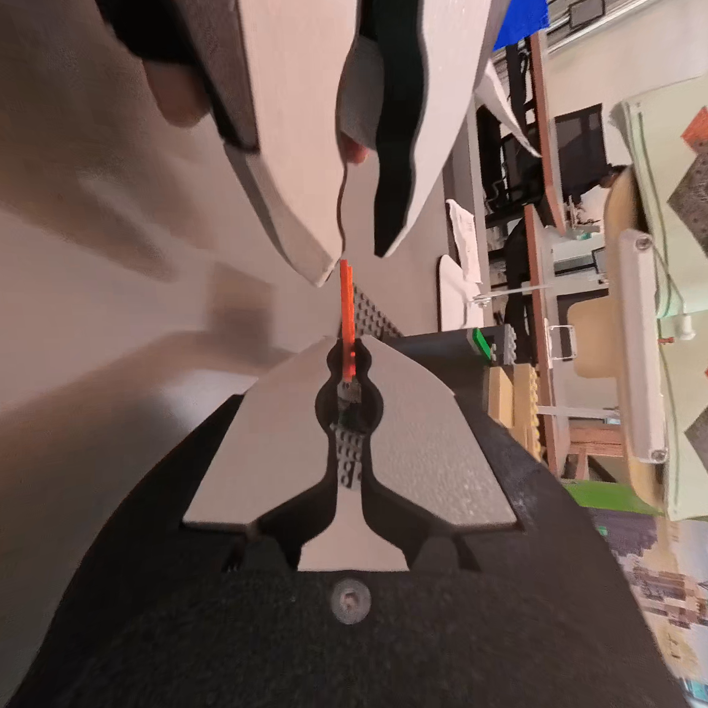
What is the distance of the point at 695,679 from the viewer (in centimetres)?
38.1

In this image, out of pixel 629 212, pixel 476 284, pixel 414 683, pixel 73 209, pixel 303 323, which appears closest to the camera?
pixel 414 683

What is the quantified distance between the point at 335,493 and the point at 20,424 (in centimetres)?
9.1

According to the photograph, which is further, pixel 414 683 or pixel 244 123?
pixel 244 123

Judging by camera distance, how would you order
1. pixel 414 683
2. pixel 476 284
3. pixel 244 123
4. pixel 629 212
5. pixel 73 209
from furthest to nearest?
pixel 476 284 → pixel 629 212 → pixel 73 209 → pixel 244 123 → pixel 414 683

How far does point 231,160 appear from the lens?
83 millimetres

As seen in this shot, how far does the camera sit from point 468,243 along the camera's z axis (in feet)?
1.50

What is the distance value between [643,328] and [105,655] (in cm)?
38.2

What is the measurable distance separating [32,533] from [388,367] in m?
0.11

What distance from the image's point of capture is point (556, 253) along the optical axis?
429.9 centimetres

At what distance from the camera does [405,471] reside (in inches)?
2.88

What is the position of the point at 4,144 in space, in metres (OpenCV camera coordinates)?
(-0.099, -0.059, 0.097)

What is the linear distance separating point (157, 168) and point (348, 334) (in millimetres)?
98

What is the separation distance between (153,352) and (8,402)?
0.134ft

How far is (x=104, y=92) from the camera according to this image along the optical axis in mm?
120

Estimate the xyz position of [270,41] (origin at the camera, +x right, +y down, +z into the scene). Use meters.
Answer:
(-0.015, -0.057, 0.064)

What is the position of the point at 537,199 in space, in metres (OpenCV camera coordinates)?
(0.894, -0.752, 1.686)

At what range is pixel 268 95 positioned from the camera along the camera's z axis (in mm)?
69

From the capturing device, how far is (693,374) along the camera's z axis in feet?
0.98

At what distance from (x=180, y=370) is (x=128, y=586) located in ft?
0.29

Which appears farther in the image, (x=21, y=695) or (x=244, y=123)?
(x=244, y=123)

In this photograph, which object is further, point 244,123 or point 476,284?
point 476,284

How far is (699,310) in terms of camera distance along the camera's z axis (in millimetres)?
294
